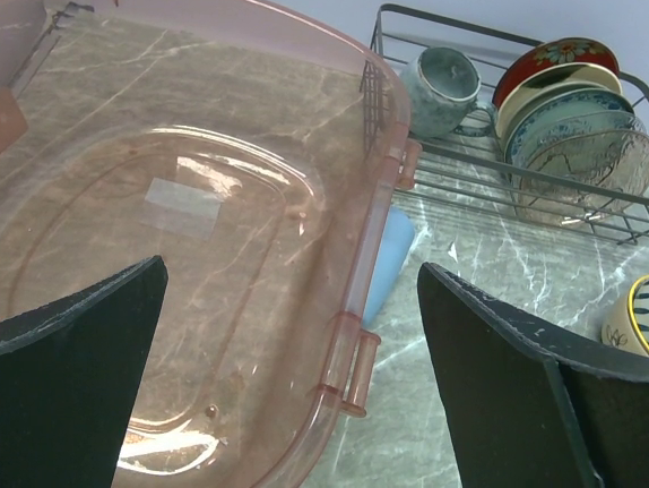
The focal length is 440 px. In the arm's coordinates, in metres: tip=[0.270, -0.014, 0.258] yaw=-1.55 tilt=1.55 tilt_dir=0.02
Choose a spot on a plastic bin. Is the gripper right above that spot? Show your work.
Plastic bin: pixel (139, 114)
Going straight down, the gripper lands at: (218, 434)
Gap right in the picture ≈ -0.136 m
Gap up in the picture ≈ 0.323 m
Picture right, in the arm's axes = (cos(yaw), sin(yaw)) = (cos(-1.55), sin(-1.55)) = (0.021, -1.000)
Picture up, in the arm's axes = (-sin(yaw), cos(yaw)) = (1.000, 0.021)
Move = gap right × picture right + gap up × picture up = -0.136 × (0.021, -1.000) + 0.323 × (1.000, 0.021) = (0.320, 0.143) m
Goal = tip + move = (0.270, -0.014) + (0.320, 0.143) = (0.590, 0.129) m
Length of the move = √(0.320² + 0.143²) = 0.350 m
Lined up (within 0.02 m)? 0.350 ≥ 0.02, so no
